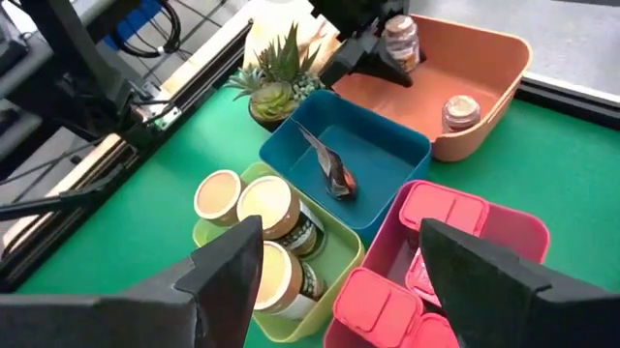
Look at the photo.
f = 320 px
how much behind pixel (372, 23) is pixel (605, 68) 88.5 cm
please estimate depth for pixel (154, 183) 55.4 cm
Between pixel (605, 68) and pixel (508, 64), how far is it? 132.4 cm
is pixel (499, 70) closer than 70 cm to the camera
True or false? true
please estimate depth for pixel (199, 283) 6.1 cm
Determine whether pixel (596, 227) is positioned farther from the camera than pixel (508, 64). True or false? false
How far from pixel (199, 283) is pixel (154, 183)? 55.8 cm
